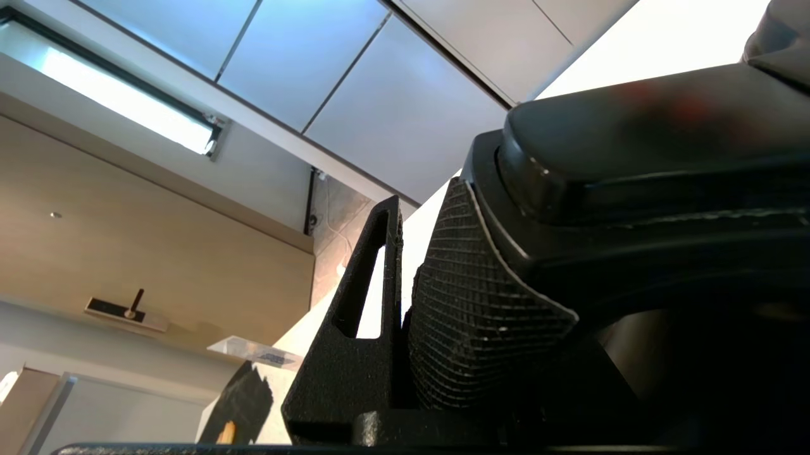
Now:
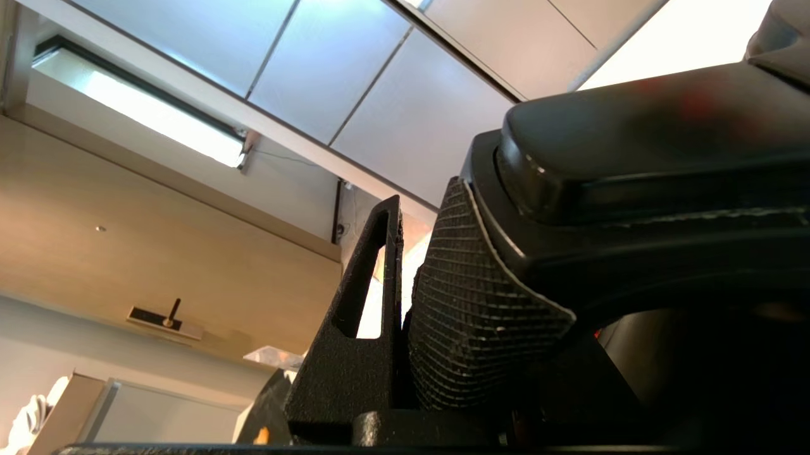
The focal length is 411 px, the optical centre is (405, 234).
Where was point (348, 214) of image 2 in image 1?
[321, 205]
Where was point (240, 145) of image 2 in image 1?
[209, 131]
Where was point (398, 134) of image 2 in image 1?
[375, 124]
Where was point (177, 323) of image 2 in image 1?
[140, 315]
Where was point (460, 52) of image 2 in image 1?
[438, 43]
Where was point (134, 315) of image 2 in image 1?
[92, 306]
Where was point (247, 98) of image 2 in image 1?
[216, 82]
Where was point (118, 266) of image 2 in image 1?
[76, 254]
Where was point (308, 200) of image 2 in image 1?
[280, 190]
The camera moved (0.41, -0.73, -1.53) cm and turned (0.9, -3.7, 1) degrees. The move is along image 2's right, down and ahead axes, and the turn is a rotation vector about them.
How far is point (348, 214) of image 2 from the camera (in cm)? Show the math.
Match in image 1: (321, 205)
Lens distortion: small
With the camera's turn undone = (321, 205) rotated by (-0.9, 3.7, -1) degrees = (348, 213)
Parallax in y = 213 - 214 = -1 px, too small to triangulate
Depth by eye ≈ 380.7 cm
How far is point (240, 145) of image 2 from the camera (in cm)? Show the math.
Match in image 1: (209, 131)
Lens distortion: small
With the camera's turn undone = (209, 131) rotated by (-0.9, 3.7, -1) degrees = (240, 144)
Parallax in y = 144 - 145 = -1 px, too small to triangulate
Depth by eye ≈ 394.9 cm
